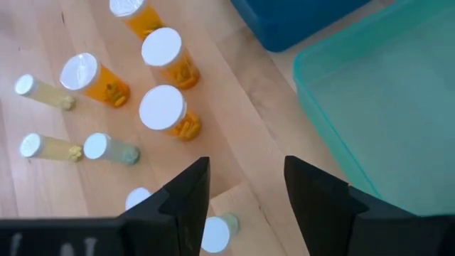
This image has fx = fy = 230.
Given the cap at pixel x=163, y=104 and the bottle at pixel x=166, y=56, which one is farther from the end-effector's fingertips?
Answer:
the bottle
hey, in this photo is the teal tray at pixel x=375, y=75 on the left or right side of the bottle at pixel x=166, y=56?
Answer:
right
